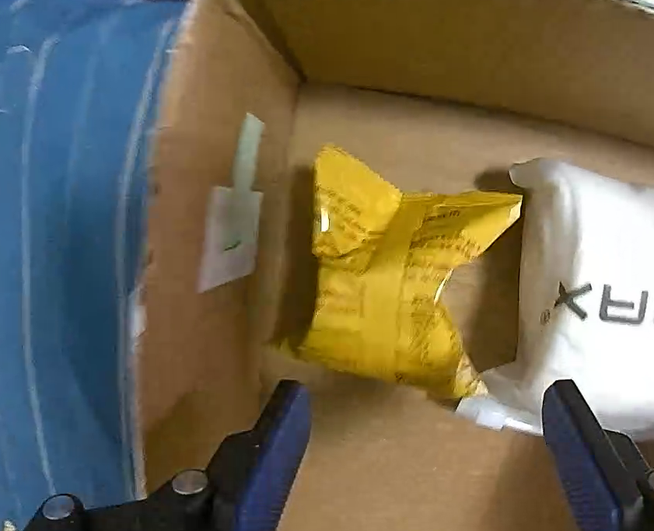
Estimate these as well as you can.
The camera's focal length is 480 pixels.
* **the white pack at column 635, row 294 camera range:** 14 centimeters
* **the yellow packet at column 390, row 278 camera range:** 15 centimeters
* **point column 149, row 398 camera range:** 11 centimeters
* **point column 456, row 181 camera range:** 17 centimeters
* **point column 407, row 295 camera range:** 15 centimeters
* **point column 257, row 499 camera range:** 8 centimeters
